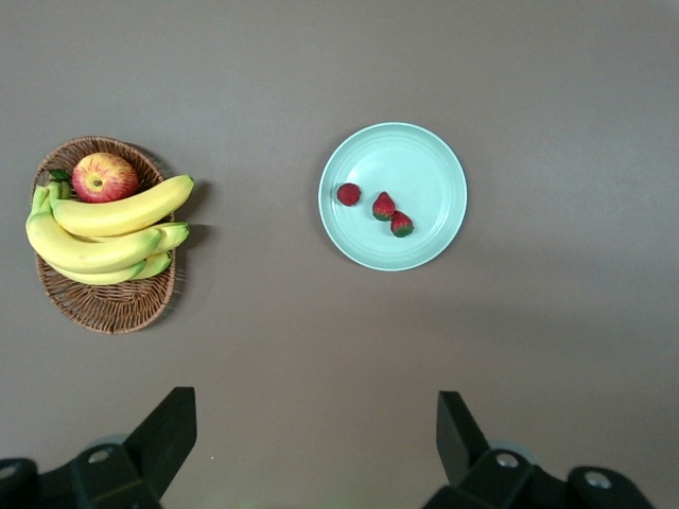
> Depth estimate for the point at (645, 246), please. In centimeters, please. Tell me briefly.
The point at (645, 246) appears at a camera distance of 57.4 cm.
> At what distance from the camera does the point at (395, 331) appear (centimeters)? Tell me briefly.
The point at (395, 331) is at a depth of 61.3 cm.
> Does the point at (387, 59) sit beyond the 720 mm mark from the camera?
no
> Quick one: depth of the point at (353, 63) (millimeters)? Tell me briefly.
The point at (353, 63) appears at a camera distance of 548 mm.
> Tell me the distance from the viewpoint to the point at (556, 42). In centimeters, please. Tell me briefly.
The point at (556, 42) has a depth from the camera of 53.3 cm.
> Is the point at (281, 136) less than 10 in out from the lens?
no
